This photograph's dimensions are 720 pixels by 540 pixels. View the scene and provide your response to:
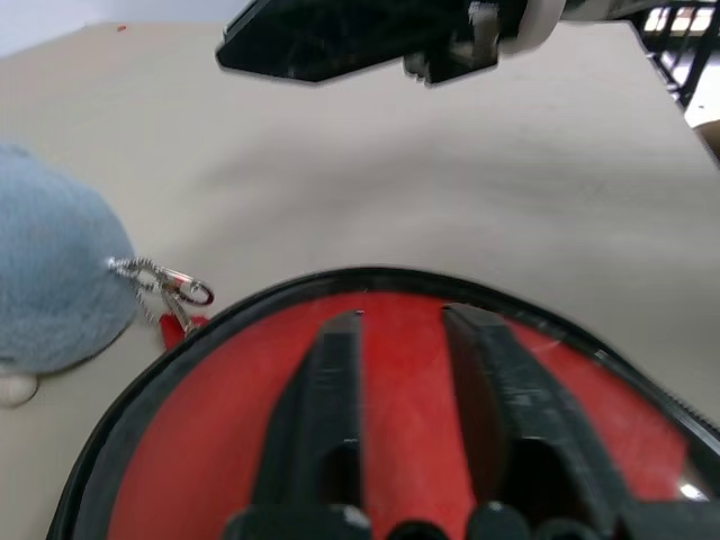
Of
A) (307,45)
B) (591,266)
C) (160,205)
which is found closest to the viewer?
(307,45)

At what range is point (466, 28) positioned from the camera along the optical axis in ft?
0.482

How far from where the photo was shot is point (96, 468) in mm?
113

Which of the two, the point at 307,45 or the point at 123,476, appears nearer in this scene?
the point at 123,476

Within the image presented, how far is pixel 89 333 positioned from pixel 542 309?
0.173 meters

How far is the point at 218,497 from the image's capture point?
4.02 inches

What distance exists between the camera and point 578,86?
0.391 meters

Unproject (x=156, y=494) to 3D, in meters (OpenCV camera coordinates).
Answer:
(-0.050, 0.054, 0.106)

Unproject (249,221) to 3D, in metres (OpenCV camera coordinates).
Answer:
(-0.063, -0.030, 0.250)

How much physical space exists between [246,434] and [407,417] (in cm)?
4.5

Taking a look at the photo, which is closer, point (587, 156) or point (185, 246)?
point (185, 246)

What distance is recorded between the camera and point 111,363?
0.180 metres

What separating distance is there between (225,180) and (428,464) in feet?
0.746

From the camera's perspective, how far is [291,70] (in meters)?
0.146

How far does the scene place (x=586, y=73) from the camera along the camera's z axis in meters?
0.414

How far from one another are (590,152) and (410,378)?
0.797 ft

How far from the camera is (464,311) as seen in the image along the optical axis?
0.105 metres

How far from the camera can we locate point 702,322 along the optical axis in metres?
0.183

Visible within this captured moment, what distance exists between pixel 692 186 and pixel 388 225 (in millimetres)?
187

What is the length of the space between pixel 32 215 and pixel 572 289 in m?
0.217

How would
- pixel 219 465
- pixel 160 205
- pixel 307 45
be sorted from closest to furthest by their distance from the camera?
pixel 219 465
pixel 307 45
pixel 160 205

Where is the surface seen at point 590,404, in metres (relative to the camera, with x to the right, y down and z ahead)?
(0.062, 0.036, 0.120)

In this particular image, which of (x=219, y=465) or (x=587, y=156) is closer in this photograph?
(x=219, y=465)
